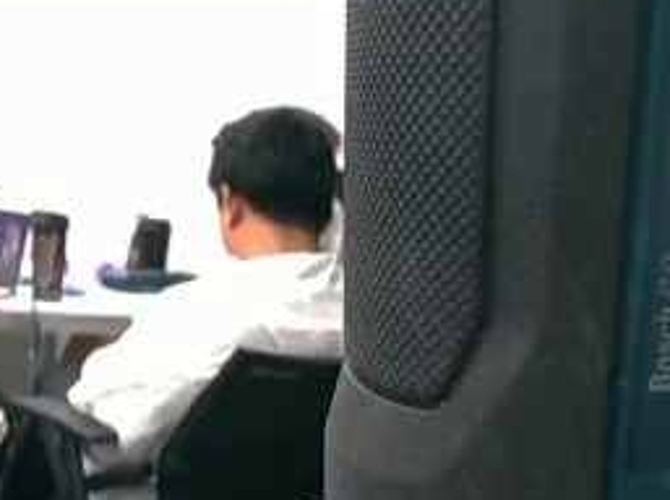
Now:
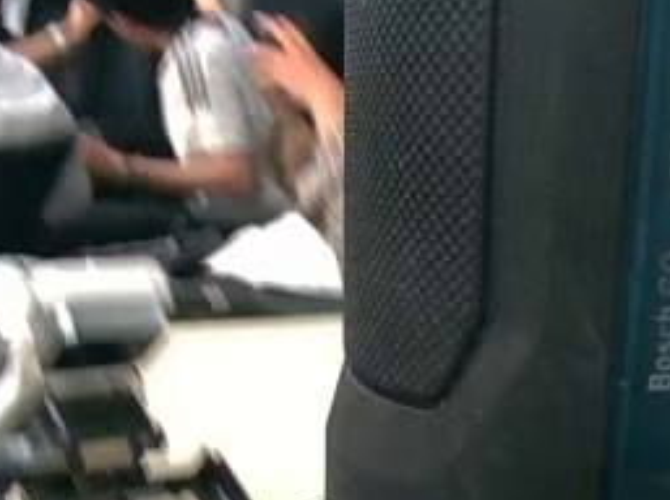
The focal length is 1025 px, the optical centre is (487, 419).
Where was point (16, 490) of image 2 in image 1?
out of view
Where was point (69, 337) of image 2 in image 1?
out of view
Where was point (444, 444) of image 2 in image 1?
moved
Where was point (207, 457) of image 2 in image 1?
out of view
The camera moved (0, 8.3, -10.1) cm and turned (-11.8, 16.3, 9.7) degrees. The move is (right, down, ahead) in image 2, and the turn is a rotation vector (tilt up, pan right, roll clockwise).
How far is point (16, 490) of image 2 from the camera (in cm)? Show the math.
Same point in image 1: out of view, so can't triangulate
Estimated depth ≈ 36.9 cm
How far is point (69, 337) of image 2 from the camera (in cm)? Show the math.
Same point in image 1: out of view, so can't triangulate
Estimated depth ≈ 35.9 cm
